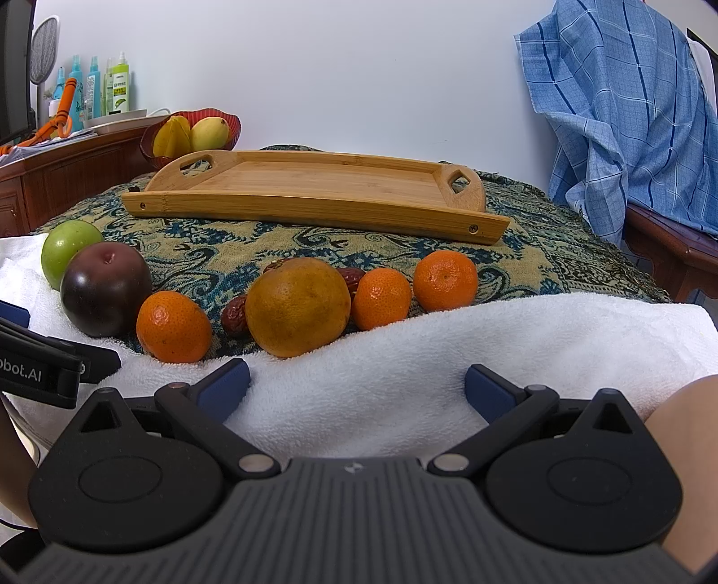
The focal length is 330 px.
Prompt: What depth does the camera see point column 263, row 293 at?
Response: 5.9 in.

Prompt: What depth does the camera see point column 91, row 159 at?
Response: 18.1 in.

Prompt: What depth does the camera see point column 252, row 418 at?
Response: 4.7 in.

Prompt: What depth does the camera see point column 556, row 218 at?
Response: 16.6 in.

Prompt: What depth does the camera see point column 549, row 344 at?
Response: 6.1 in.

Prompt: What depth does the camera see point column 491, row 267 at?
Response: 9.7 in.

